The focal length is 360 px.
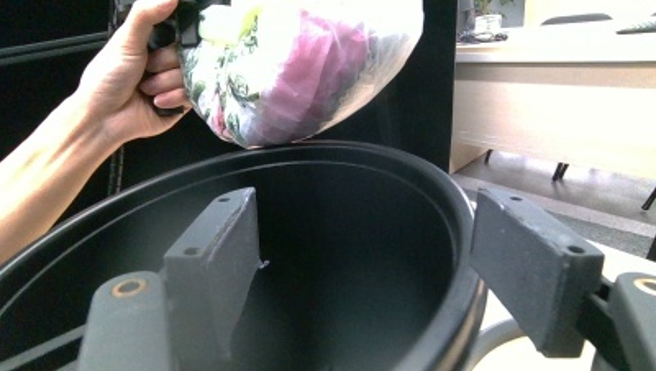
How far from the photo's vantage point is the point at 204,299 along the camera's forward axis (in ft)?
0.221

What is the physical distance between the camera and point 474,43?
5.663ft

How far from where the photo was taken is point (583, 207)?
161.9 cm

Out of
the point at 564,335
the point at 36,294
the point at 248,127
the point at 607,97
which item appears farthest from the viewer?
the point at 607,97

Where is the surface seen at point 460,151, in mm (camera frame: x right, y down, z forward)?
(793, -202, 2125)

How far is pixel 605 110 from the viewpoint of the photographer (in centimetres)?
134.1

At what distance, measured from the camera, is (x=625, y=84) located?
4.118ft

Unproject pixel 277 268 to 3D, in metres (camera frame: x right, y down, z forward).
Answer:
(-0.042, 0.070, 0.302)

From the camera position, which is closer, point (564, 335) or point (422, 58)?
point (564, 335)

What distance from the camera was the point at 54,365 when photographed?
64 mm

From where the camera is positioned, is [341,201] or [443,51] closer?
[341,201]

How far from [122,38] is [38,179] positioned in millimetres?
131

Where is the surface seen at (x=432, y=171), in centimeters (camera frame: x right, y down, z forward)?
(5.9, -0.8, 19.9)

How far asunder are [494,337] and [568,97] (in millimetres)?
1411

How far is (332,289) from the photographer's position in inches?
11.67

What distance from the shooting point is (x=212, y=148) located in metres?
1.416

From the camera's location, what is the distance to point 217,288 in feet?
0.235

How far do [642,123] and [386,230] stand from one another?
5.004 feet

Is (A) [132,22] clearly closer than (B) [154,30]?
Yes

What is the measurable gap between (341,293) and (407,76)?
4.758ft

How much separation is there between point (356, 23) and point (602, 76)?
5.010 feet

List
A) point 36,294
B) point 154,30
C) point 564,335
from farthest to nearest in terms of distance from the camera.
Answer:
1. point 154,30
2. point 36,294
3. point 564,335

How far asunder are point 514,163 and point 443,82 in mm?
957
